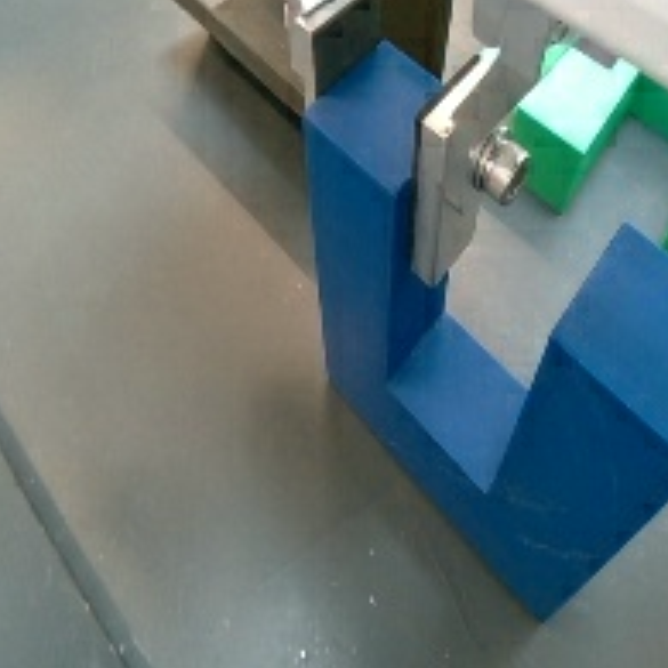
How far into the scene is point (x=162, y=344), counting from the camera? 0.221 metres
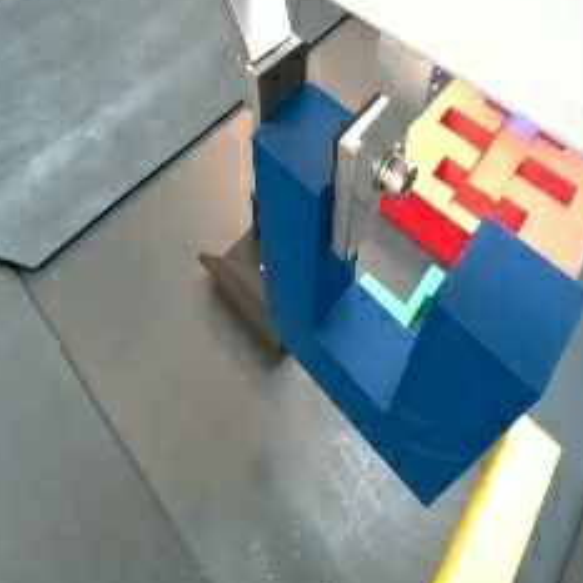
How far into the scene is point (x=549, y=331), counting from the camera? 0.099 metres
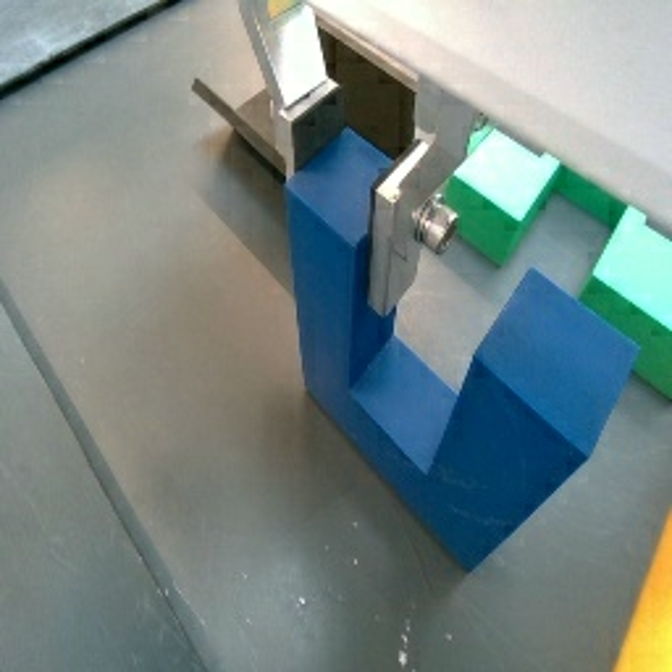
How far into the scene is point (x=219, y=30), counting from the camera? 0.361 metres
